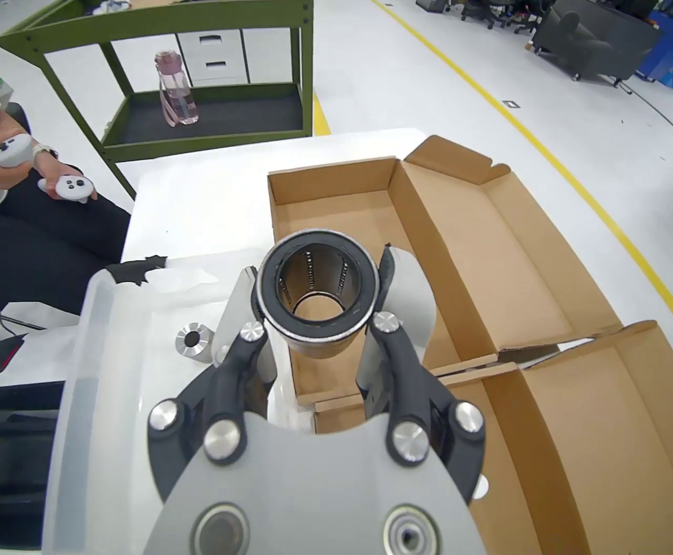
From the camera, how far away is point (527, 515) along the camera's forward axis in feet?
0.743

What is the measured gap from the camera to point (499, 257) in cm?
34.9

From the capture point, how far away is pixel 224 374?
0.240 ft

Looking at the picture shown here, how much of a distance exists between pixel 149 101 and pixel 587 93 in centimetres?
317.4

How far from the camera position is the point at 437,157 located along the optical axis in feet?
1.326

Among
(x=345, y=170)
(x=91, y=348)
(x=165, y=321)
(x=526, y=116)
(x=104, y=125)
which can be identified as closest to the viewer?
(x=91, y=348)

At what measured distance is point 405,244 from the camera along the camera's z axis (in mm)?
393

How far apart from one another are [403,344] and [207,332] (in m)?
0.258

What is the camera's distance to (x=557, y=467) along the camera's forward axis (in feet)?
0.666

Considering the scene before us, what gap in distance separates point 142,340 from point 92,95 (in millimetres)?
2344

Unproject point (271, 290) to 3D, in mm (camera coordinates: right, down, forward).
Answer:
(-25, 11, 107)

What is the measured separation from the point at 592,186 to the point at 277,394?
1.956 metres

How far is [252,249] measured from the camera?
0.913 feet

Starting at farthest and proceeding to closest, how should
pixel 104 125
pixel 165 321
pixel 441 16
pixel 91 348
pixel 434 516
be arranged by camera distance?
pixel 441 16 > pixel 104 125 > pixel 165 321 > pixel 91 348 > pixel 434 516

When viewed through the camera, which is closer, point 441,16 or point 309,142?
point 309,142

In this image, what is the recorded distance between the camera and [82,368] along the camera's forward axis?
22.2 cm

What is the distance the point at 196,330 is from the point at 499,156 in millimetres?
1740

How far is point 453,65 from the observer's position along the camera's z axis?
6.554 feet

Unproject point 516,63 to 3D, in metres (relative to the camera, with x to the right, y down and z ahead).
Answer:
(1.716, -1.818, 2.108)

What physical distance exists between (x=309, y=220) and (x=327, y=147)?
0.194 metres

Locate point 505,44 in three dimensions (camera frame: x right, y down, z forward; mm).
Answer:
(1823, -2250, 2364)

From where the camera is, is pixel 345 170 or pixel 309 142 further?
pixel 309 142

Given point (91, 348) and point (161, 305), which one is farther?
point (161, 305)
